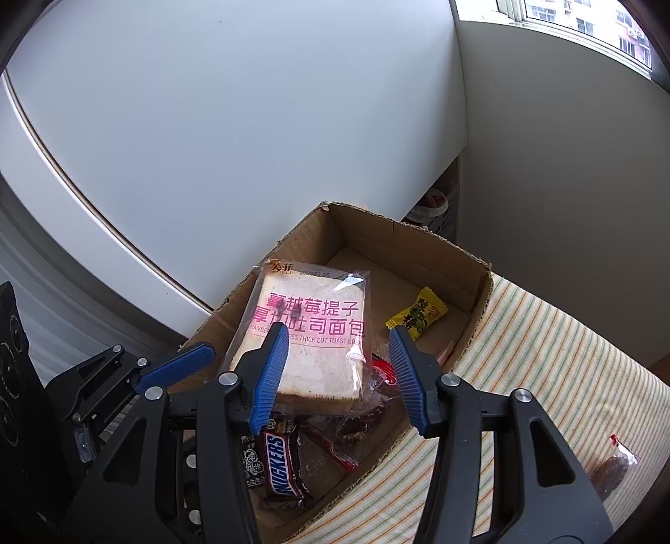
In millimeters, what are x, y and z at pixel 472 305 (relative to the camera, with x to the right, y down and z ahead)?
(108, 33, 182)

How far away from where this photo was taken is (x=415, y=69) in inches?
11.62

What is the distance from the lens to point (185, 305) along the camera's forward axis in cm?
22.1

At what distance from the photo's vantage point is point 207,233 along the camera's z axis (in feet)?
0.706

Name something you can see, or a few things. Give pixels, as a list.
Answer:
- dark-filled packet (613, 470)

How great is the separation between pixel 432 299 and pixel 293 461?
16.6 cm

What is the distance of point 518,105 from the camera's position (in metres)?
0.345

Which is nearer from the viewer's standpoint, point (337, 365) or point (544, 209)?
point (337, 365)

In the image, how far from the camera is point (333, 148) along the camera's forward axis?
276 mm

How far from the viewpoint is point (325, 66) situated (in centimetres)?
21.0

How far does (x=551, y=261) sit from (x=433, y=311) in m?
0.626

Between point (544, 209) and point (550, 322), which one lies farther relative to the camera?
point (544, 209)

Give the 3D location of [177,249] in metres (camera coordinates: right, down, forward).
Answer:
(-0.142, -0.013, 0.199)

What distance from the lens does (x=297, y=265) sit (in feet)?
0.656

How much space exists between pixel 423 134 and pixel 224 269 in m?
0.374

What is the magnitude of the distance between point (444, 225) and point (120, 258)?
0.722 metres

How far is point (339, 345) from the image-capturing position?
15.3 centimetres

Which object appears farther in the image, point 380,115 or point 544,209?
point 544,209
